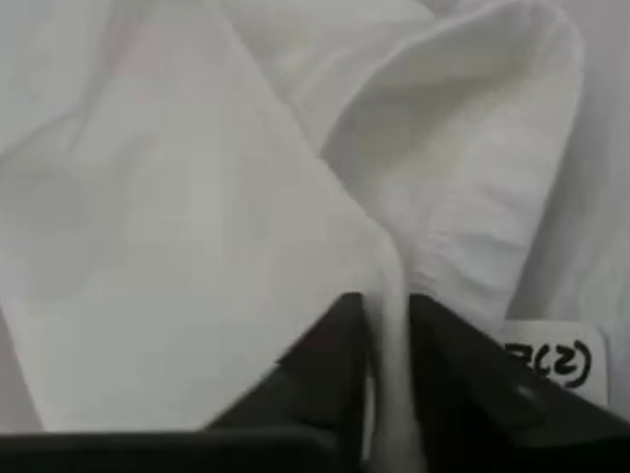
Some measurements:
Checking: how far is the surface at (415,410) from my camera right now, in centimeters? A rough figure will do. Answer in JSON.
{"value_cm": 10}
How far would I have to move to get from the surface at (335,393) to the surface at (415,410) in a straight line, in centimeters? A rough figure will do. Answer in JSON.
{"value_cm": 4}
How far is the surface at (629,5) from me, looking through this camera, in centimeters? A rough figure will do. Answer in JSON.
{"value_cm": 14}
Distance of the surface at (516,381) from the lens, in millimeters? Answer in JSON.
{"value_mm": 69}
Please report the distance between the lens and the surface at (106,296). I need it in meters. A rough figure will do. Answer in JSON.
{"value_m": 0.18}
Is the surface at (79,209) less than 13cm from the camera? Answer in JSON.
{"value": false}
